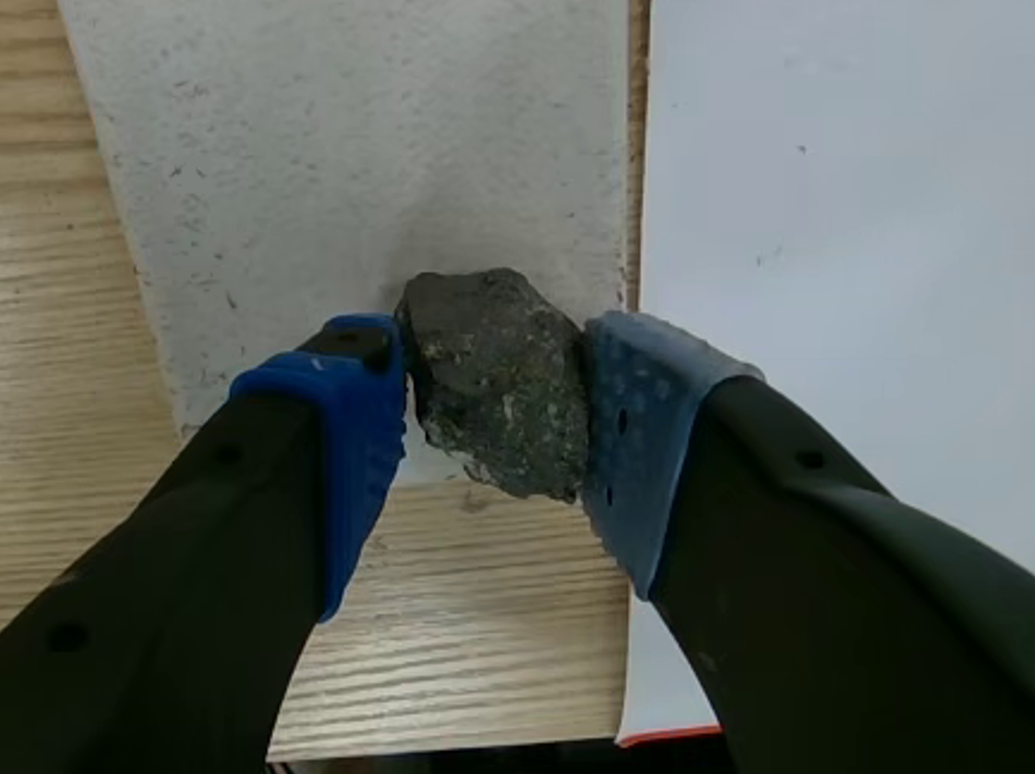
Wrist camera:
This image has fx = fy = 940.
Question: How wide is the mineral, for grasping purposes in centimetres? Reply in plain English.
Answer: A grasp on the mineral requires a jaw opening of about 2.2 cm.

Question: please estimate depth for the white streak plate
(in centimetres) Reply in plain English.
Answer: The camera depth at the white streak plate is 9.9 cm.

Question: Compute the norm of the vector from the white streak plate at (354,63) to the mineral at (493,388). (in centimetres) Reply in plain English.
Answer: Straight-line distance, the white streak plate to the mineral: 4.4 cm.

